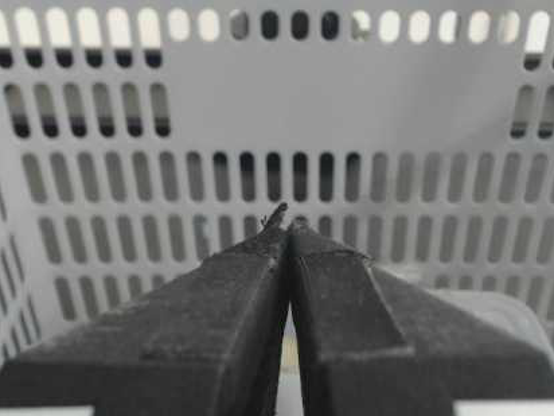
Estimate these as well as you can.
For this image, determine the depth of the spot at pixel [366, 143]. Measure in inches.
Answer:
19.9
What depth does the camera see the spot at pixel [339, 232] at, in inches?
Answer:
20.9
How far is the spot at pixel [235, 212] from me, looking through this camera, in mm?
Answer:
528
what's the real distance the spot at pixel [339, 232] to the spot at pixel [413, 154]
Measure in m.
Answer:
0.067
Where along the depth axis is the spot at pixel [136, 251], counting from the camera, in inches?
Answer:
21.2
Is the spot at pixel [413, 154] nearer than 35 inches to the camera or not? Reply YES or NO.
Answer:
YES.
